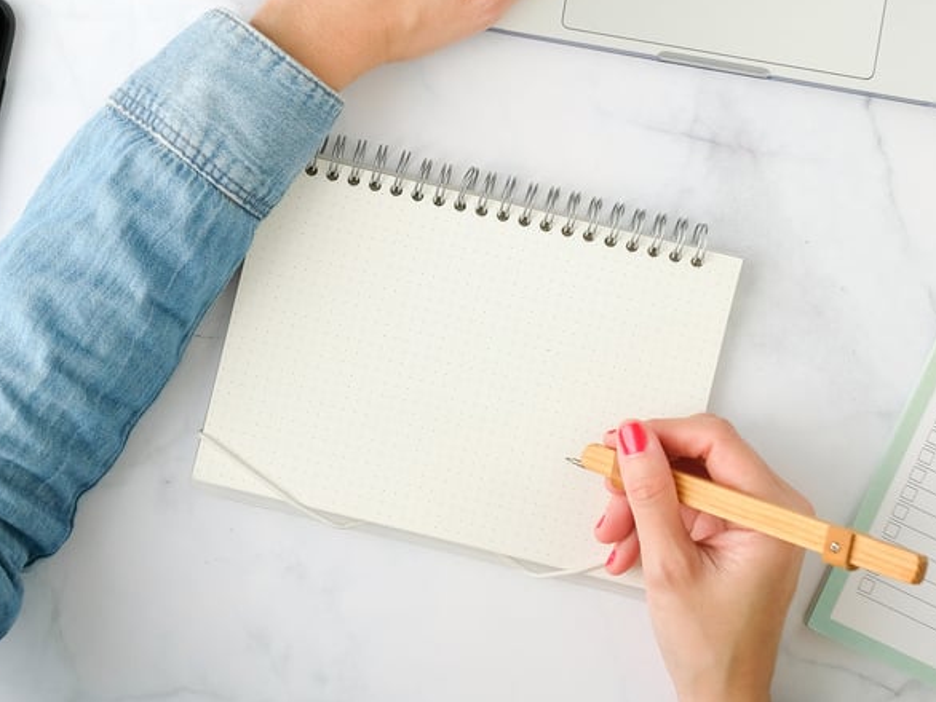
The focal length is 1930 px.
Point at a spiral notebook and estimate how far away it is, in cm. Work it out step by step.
Pixel: (456, 353)
Endpoints: (218, 382), (724, 316)
Size in the image = √((724 − 218)² + (382 − 316)²) = 510 px
Actual size ≈ 21.4 cm
Depth = focal length × actual size / size in the image = 1930 × 21.4 / 510 = 81.0 cm
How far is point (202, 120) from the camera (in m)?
0.77
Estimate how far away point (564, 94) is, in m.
0.83
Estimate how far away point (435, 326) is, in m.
0.81
